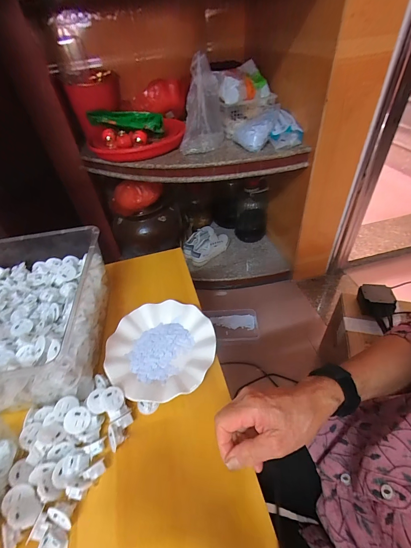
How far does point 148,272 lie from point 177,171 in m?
0.402

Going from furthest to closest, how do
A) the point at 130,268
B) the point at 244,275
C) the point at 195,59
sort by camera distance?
the point at 244,275
the point at 195,59
the point at 130,268

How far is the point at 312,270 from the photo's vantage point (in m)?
1.225

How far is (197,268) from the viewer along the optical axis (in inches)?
50.19

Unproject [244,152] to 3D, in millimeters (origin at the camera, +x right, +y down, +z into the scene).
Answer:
(130, -412, 892)

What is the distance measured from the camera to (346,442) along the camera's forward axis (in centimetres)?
36.1

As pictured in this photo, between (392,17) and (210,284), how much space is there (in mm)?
982

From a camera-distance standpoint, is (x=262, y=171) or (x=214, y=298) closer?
(x=262, y=171)

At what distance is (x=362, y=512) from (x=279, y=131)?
90.1cm

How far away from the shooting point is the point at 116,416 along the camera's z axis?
0.374 meters

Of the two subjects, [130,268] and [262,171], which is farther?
[262,171]

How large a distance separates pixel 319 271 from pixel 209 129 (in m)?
0.783

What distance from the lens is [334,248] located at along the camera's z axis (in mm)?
1152

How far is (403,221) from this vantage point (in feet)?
4.538

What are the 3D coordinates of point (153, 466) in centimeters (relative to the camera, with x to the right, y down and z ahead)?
(-6.7, 25.0, 34.3)

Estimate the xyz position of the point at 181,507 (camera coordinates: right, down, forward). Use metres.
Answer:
(-0.029, 0.278, 0.314)

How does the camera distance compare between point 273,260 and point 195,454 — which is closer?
point 195,454

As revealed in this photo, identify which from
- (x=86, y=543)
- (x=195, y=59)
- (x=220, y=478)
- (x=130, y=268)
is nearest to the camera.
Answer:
(x=86, y=543)

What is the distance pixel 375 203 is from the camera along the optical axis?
168.3 cm

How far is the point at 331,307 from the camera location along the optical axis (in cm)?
114.7

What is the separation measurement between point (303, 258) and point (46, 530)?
1133 mm

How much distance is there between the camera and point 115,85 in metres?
1.025

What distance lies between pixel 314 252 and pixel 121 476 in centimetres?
108.7
